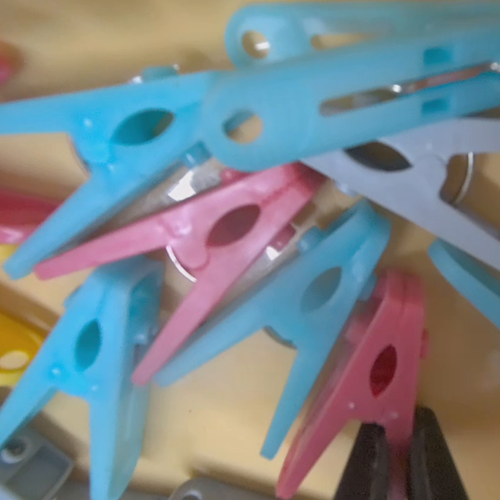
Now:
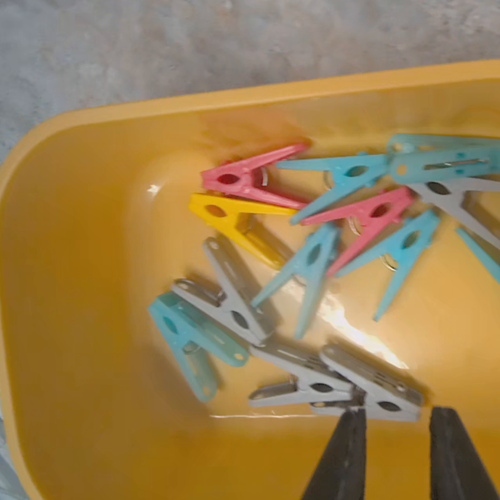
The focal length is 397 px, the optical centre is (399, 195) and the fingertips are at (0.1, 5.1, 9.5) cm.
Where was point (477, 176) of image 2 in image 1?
[483, 113]
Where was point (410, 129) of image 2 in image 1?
out of view
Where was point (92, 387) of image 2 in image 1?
out of view
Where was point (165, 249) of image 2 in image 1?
out of view
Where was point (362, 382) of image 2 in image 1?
out of view
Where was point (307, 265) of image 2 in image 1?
[80, 366]
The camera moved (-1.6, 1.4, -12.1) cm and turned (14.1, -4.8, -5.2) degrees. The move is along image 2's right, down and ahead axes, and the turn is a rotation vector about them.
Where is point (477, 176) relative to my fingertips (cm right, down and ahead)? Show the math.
Match in image 1: (483, 113)
Lens distortion: small
With the camera's turn undone = (483, 113) rotated by (-14.1, 4.8, 5.2) degrees = (519, 221)
Parallax in y = 221 - 176 = 45 px
Pixels from centre = 221 - 195 = 26 px
Depth = (focal length * move down - pixels from centre * move ahead) / parallax = (397 * 1.4 - 26 * (-12.1)) / 45 = (555.8 - (-314.6)) / 45 = 870.4 / 45 = 19.3 cm
Right of the camera = (x - centre x) * depth / focal length = (477 - 399) * 19.3 / 397 = 3.8 cm
Down from the camera = (y - centre y) * depth / focal length = (176 - 195) * 19.3 / 397 = -0.9 cm
Offset = (right, down, depth) - fingertips = (3.8, -0.9, 19.3) - (0.1, 5.1, 9.5) = (3.7, -6.0, 9.8) cm
Is that point where the fingertips would close? no
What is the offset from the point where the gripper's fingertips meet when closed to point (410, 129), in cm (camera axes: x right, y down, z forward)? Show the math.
Match in image 1: out of view, so can't triangulate
Estimated depth ≈ 19.5 cm
Right of the camera ≈ 0.5 cm
Down from the camera ≈ -3.0 cm
Offset = (right, down, depth) - fingertips = (0.5, -3.0, 19.5) - (0.1, 5.1, 9.5) = (0.4, -8.1, 10.0) cm
Is that point where the fingertips would close? no
